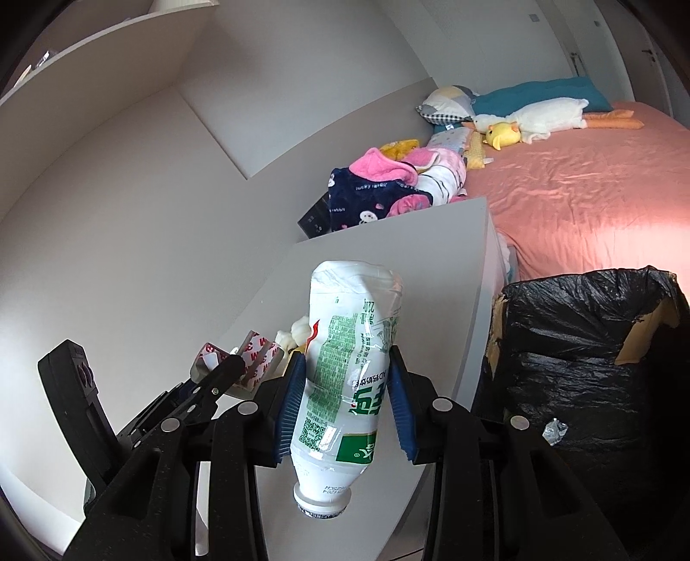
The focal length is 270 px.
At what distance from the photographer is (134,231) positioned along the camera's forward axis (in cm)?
40.0

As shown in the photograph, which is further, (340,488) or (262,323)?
(262,323)

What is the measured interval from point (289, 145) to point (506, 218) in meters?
0.71

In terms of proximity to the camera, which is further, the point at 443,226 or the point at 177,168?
the point at 177,168

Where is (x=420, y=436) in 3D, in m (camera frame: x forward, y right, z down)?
(0.067, 0.022, 0.043)

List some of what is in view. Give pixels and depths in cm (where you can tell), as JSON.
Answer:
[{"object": "black bag", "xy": [578, 367]}, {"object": "foil scrap", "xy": [553, 429], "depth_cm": 27.9}]

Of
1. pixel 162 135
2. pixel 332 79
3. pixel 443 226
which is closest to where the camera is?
pixel 443 226

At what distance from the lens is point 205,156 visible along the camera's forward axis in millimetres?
512

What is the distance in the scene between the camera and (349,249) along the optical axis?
50.0 cm

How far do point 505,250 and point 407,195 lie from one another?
1.062 feet

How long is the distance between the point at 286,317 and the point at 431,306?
258 mm

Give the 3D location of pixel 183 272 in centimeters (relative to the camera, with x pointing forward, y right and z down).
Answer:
(48.6, -34.2, -3.8)

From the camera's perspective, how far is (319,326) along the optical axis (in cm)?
11.7

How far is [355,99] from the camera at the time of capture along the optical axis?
96.0 centimetres

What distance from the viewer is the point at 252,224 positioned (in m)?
0.61

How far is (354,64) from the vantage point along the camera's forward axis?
3.241ft

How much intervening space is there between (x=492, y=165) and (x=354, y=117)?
66.4cm

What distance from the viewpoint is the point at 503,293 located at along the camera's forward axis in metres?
0.34
